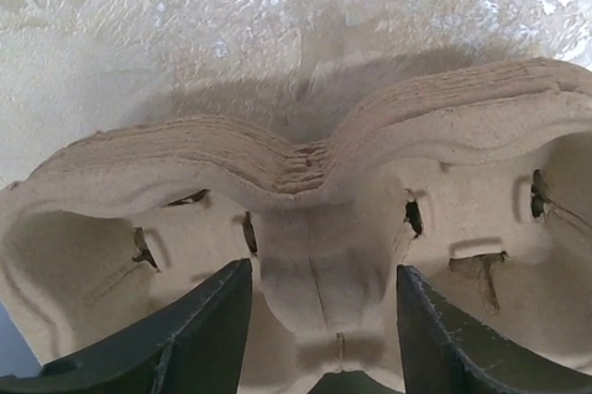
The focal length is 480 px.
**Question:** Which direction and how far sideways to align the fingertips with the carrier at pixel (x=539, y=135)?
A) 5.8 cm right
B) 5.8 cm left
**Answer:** A

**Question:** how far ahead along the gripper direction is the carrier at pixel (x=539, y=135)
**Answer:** 1.2 cm

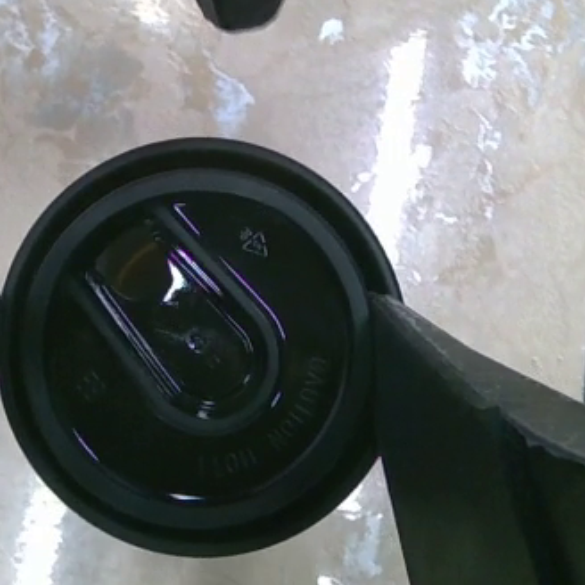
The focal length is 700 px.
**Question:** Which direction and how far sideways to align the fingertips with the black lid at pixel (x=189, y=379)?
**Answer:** 0.2 cm right

